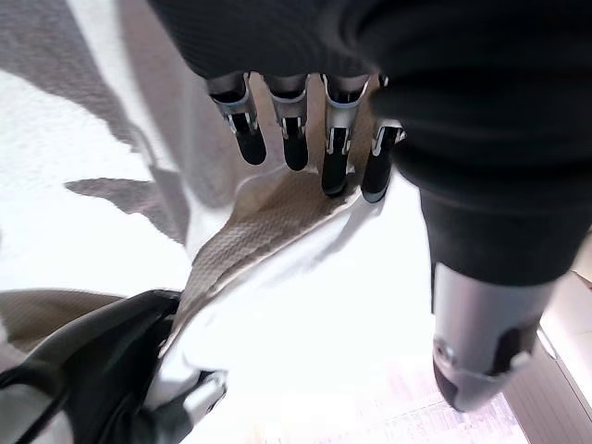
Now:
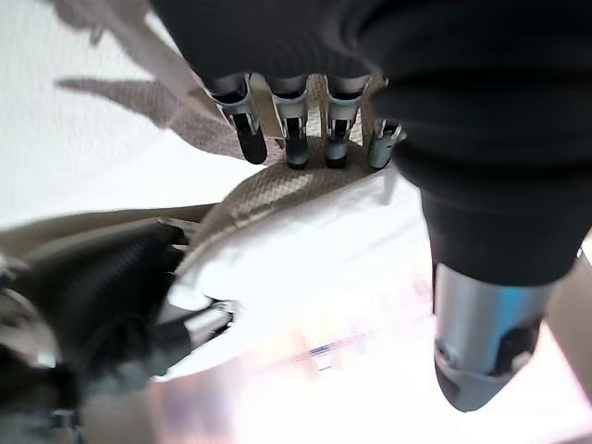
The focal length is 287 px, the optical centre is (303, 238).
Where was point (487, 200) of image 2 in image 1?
on the gripper
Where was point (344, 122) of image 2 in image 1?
moved
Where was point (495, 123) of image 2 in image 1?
on the gripper
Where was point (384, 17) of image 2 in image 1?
on the gripper
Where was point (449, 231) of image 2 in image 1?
on the gripper
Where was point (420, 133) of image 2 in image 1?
on the gripper
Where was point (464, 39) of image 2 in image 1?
on the gripper
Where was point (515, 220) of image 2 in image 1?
on the gripper
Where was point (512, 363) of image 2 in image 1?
on the gripper
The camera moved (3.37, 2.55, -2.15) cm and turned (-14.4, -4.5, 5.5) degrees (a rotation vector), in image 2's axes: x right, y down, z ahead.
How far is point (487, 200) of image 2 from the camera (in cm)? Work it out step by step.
Match in image 1: it moves with the camera, so can't triangulate
Depth by eye: about 6.2 cm
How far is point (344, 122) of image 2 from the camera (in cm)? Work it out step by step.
Match in image 1: it moved, so can't triangulate
Depth by eye: about 15.1 cm
